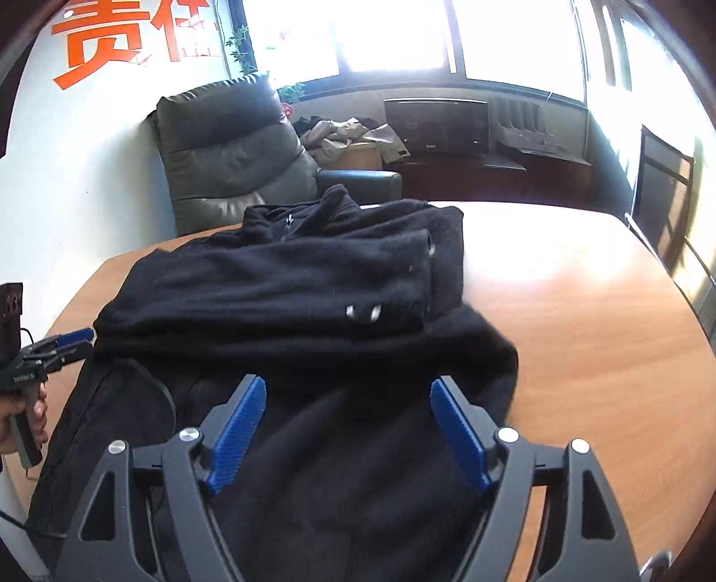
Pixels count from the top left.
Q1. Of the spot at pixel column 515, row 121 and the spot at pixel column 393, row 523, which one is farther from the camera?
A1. It's the spot at pixel column 515, row 121.

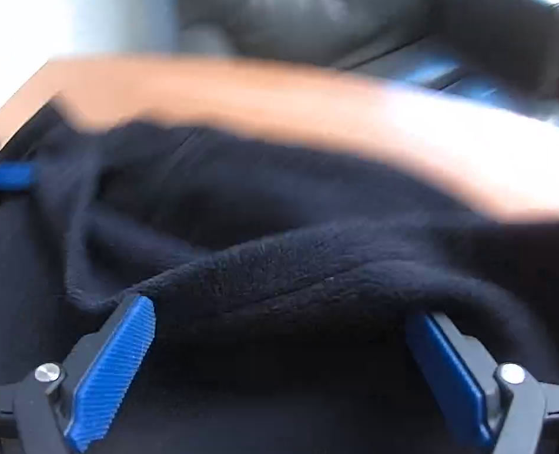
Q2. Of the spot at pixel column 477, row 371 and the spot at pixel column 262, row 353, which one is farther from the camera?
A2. It's the spot at pixel column 262, row 353.

